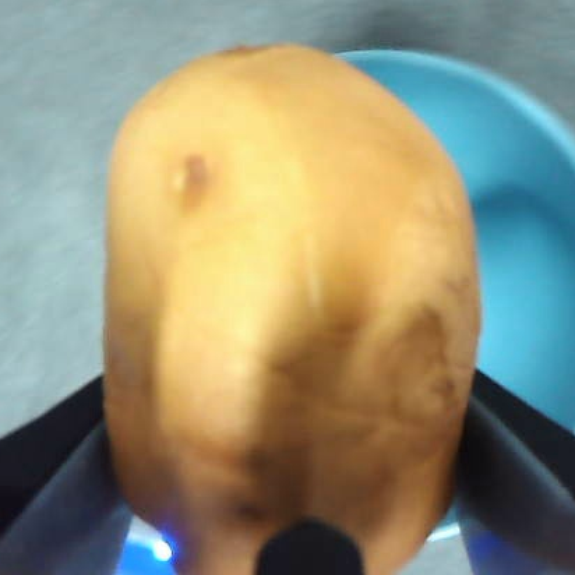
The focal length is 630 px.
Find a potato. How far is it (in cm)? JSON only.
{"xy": [290, 310], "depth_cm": 7.0}
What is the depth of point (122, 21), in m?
0.208
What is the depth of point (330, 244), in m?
0.072
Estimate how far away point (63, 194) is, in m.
0.218
